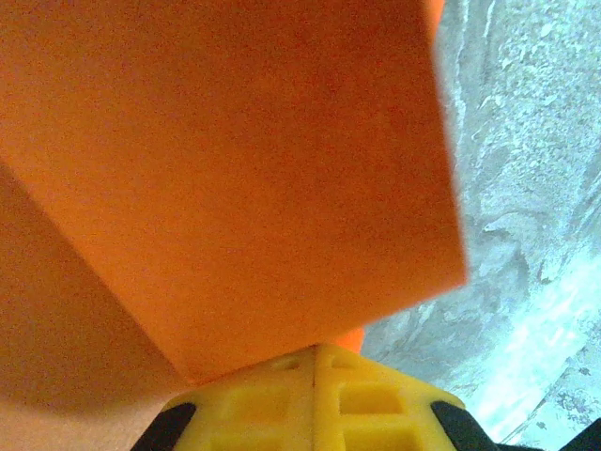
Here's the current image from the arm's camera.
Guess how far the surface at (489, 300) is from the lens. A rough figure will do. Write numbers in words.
fifteen centimetres
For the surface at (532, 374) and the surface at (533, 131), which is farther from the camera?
the surface at (532, 374)
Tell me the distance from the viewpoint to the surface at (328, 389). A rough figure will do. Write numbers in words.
seven centimetres
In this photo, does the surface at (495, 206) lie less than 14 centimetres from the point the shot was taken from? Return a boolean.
true
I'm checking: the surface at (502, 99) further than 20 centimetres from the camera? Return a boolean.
false
